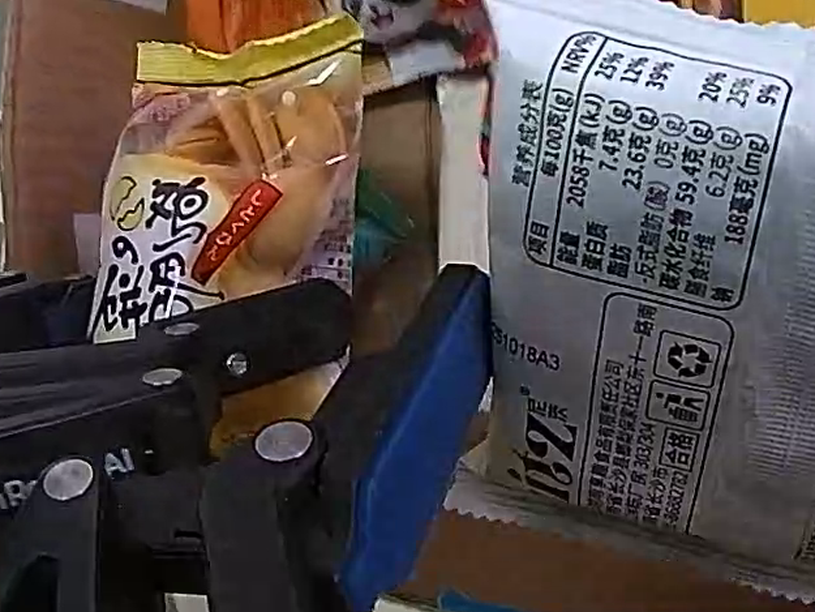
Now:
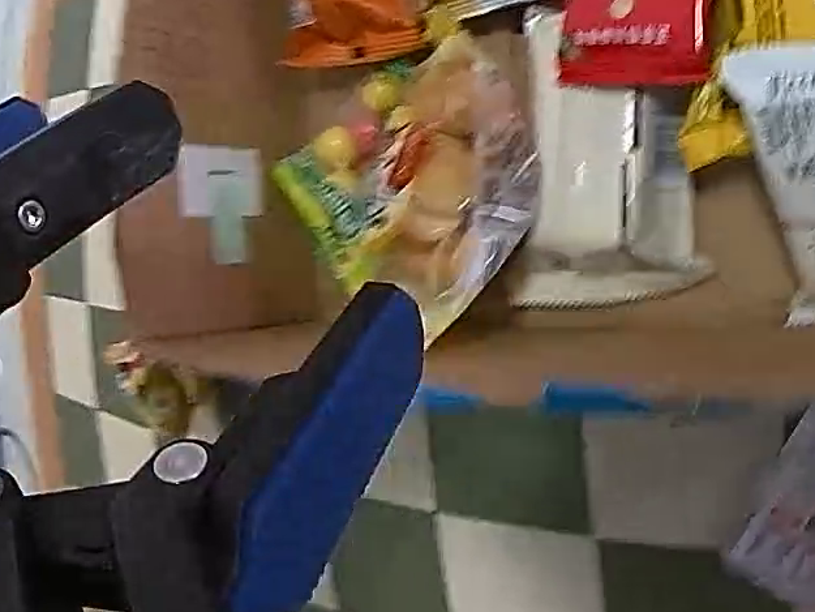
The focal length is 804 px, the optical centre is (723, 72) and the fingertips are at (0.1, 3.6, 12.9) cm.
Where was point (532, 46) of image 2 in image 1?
[443, 123]
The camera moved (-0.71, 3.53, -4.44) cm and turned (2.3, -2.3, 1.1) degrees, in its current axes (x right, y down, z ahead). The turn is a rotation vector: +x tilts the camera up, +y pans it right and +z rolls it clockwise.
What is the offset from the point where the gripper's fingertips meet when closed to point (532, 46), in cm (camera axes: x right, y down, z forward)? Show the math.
Match in image 1: (443, 123)
Lens distortion: small
Corrected for the turn = (443, 123) rotated by (-2.3, 2.3, -1.1) degrees = (479, 160)
Shift in y = 160 - 46 = 114 px
Pixels from centre = 160 - 72 = 88 px
Depth = (focal length * move down - pixels from centre * move ahead) / shift = (804 * 3.53 - 88 * (-4.44)) / 114 = (2838.12 - (-390.72)) / 114 = 3228.84 / 114 = 28.3 cm
Right of the camera ≈ -6.9 cm
Down from the camera ≈ -0.9 cm
Offset = (right, down, depth) - fingertips = (-6.9, -0.9, 28.3) - (0.1, 3.6, 12.9) = (-7.0, -4.5, 15.4) cm
Between the fingers? no
